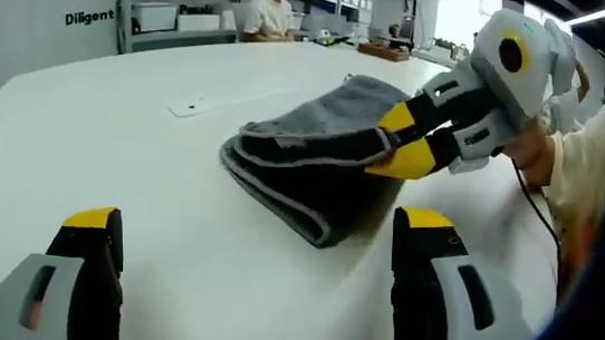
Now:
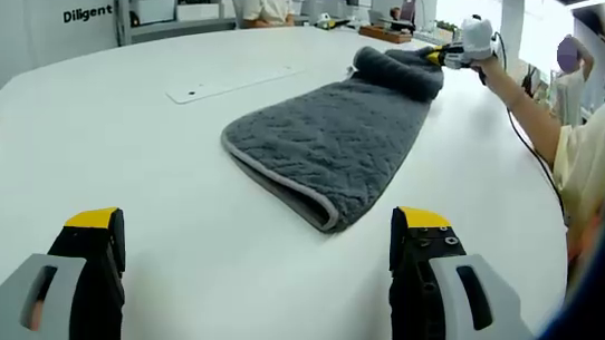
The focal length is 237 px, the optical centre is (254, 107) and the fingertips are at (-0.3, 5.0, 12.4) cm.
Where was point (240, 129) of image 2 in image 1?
[239, 145]
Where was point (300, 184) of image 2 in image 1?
[296, 201]
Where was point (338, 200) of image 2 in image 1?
[331, 216]
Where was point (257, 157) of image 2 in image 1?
[255, 173]
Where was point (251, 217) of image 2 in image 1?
[248, 231]
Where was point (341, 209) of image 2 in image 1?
[333, 225]
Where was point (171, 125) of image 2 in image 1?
[171, 137]
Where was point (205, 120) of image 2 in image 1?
[205, 135]
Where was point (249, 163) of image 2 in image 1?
[247, 179]
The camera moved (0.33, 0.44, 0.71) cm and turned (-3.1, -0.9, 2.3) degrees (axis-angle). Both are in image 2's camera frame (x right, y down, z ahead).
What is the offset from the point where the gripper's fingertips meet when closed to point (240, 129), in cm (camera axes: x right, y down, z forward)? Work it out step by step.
Same point in image 1: (239, 145)
Lens distortion: small
With the camera's turn undone = (239, 145) rotated by (3.1, 0.9, -2.3) degrees = (244, 132)
Disparity in x = 244 - 240 = 4 px, too small to triangulate
Estimated depth ~ 24.9 cm
Right of the camera = (x - centre x) * depth / focal length = (240 - 254) * 24.9 / 237 = -1.5 cm
Down from the camera = (y - centre y) * depth / focal length = (129 - 107) * 24.9 / 237 = 2.3 cm
Offset = (right, down, depth) - fingertips = (-1.5, 2.3, 24.9) - (-0.3, 5.0, 12.4) = (-1.2, -2.7, 12.5) cm
Between the fingers? no
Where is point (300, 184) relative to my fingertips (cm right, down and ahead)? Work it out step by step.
Same point in image 1: (296, 201)
Lens distortion: small
With the camera's turn undone = (296, 201) rotated by (3.1, 0.9, -2.3) degrees = (302, 185)
Disparity in x = 302 - 300 = 2 px, too small to triangulate
Estimated depth ~ 16.8 cm
Right of the camera ~ 3.4 cm
Down from the camera ~ 5.7 cm
Offset = (right, down, depth) - fingertips = (3.4, 5.7, 16.8) - (-0.3, 5.0, 12.4) = (3.7, 0.7, 4.4) cm
Between the fingers? no
